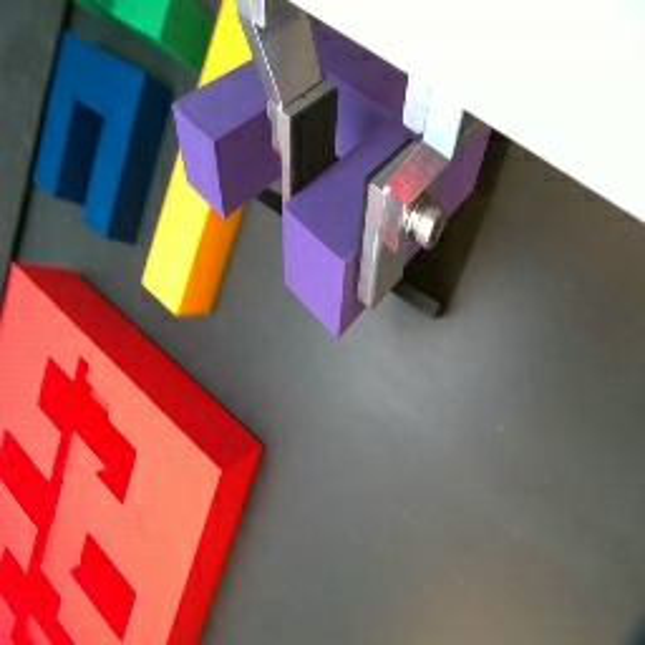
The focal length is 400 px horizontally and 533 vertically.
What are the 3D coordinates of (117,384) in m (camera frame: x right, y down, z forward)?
(-0.138, 0.031, 0.274)

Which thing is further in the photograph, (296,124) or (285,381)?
(285,381)

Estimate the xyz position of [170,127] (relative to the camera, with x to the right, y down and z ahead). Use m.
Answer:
(-0.119, -0.122, 0.321)

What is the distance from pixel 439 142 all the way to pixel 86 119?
0.340m

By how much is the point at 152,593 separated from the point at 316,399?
14.9 centimetres

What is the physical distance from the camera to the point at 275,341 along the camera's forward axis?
0.936 feet

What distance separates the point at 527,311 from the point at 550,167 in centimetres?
6.0

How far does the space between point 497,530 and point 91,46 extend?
0.394 metres

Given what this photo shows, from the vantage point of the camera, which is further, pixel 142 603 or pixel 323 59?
pixel 142 603

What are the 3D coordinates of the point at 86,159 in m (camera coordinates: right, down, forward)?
(-0.203, -0.111, 0.348)

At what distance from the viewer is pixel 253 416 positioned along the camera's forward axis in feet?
0.964

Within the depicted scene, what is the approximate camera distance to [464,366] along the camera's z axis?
0.772 ft

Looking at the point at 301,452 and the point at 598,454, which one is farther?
the point at 301,452

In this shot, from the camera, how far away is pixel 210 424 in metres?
0.275

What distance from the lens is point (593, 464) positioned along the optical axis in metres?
0.210

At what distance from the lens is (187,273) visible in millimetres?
270

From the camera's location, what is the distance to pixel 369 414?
0.259 meters

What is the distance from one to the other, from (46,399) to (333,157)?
0.291m

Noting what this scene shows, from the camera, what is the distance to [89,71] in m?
0.315

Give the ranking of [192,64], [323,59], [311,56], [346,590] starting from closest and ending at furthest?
[311,56] < [323,59] < [346,590] < [192,64]

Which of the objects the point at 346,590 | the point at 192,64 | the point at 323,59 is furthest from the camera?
the point at 192,64

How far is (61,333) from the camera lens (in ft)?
0.973

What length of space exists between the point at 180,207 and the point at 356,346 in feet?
0.460
